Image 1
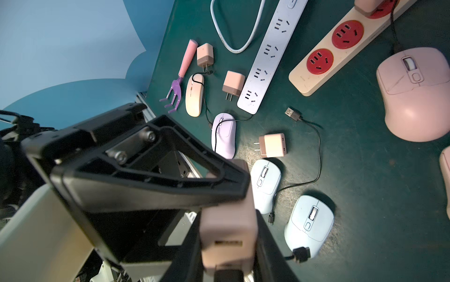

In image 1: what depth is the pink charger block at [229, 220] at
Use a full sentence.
The scene depth at the pink charger block at [229, 220] is 2.8 inches.
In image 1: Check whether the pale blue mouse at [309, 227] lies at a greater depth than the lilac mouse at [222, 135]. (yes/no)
no
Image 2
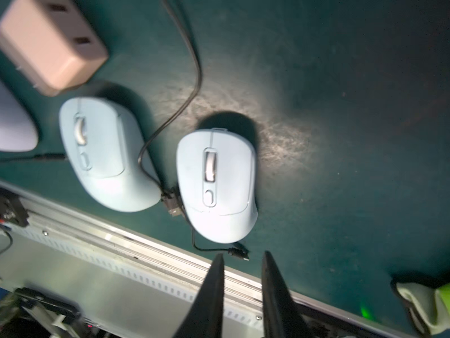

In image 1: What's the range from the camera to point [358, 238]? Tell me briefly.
The camera's distance to point [358, 238] comes out to 9.7 inches.
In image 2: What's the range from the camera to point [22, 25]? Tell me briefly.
From the lens, point [22, 25] is about 4.3 inches away.
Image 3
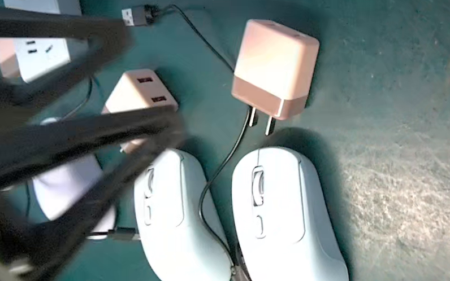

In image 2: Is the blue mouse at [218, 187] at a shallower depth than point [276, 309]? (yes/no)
no
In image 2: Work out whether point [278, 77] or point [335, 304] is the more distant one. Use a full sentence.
Comparing how far point [278, 77] and point [335, 304] are from the camera, the farther is point [335, 304].
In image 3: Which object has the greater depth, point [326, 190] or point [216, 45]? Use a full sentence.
Of point [326, 190] and point [216, 45], the one sitting further away is point [216, 45].
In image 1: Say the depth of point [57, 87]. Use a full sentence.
The estimated depth of point [57, 87] from the camera is 20.5 inches.
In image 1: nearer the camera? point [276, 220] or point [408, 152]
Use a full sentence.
Of point [276, 220] and point [408, 152], nearest the camera position is point [408, 152].
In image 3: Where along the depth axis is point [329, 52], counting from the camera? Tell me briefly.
Point [329, 52] appears at a camera distance of 8.4 inches.
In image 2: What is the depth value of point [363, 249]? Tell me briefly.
The z-distance from the camera to point [363, 249] is 6.5 inches.
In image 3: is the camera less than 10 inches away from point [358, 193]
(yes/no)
yes
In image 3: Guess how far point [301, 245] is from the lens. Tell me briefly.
The scene depth at point [301, 245] is 8.6 inches.
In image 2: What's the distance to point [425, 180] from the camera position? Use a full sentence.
The estimated depth of point [425, 180] from the camera is 4.7 inches.
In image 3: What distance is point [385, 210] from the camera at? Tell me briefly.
Measured from the camera, point [385, 210] is 8.3 inches away.
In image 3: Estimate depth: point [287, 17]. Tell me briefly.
Looking through the camera, point [287, 17] is about 9.0 inches away.
